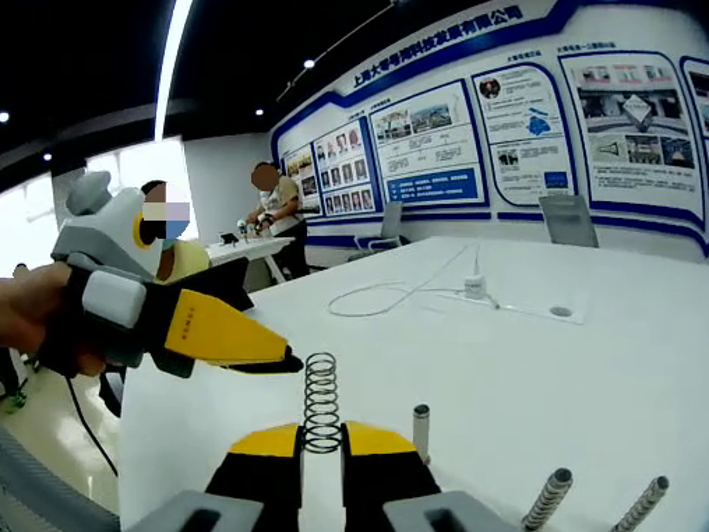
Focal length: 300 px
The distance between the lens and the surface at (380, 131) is 2753 mm.
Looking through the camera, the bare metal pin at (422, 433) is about 177 mm away.
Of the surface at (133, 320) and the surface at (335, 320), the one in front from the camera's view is the surface at (133, 320).
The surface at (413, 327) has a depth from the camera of 438 mm.
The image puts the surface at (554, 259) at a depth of 673 mm.
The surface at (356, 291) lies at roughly 659 mm from the camera.
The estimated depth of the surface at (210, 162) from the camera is 4017 mm.
